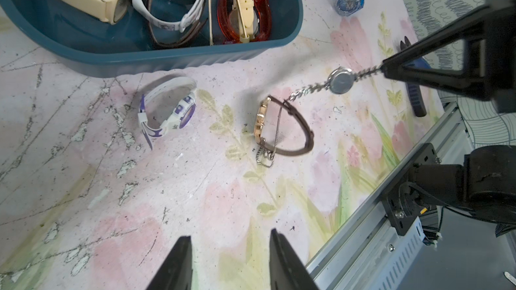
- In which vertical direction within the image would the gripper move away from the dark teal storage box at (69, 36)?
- down
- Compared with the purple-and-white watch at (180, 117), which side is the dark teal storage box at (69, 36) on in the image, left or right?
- left
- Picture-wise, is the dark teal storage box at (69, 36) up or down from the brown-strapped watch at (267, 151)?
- up
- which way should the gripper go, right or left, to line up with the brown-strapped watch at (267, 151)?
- right
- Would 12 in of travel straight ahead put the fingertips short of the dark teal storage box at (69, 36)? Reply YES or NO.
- NO
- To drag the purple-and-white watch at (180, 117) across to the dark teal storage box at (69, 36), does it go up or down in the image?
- up
